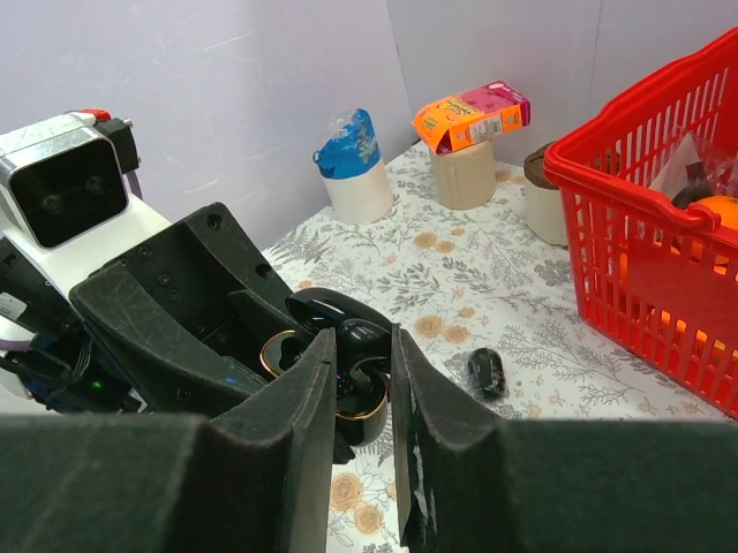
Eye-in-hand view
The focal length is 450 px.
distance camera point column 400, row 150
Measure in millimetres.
1037 mm or so.

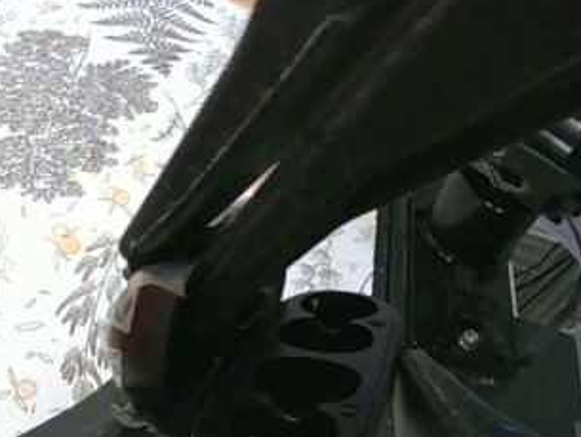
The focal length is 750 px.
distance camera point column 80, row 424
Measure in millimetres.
99 mm or so.

